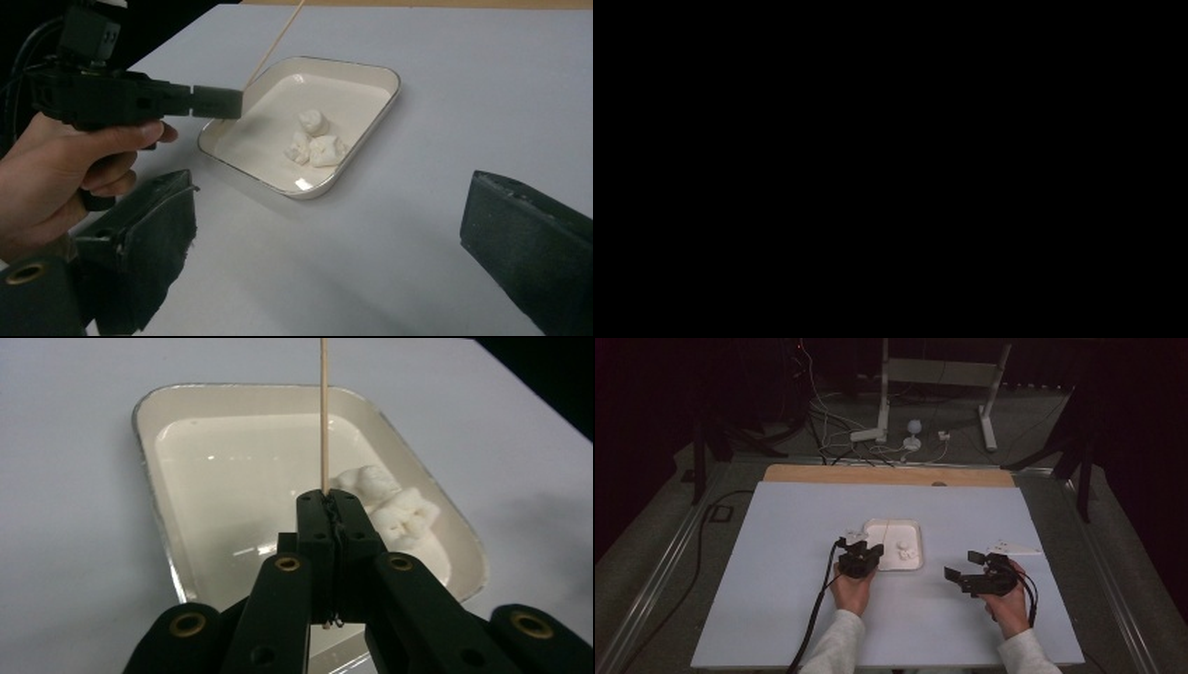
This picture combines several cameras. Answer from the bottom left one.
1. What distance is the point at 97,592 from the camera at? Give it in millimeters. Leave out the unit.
107
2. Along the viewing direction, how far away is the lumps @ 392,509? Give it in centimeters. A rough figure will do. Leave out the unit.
16
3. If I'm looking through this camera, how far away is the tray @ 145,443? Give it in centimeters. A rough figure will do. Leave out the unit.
13
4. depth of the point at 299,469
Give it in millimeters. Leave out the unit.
172
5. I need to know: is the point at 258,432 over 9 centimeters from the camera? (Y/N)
Y
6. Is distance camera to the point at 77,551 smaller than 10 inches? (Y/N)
Y
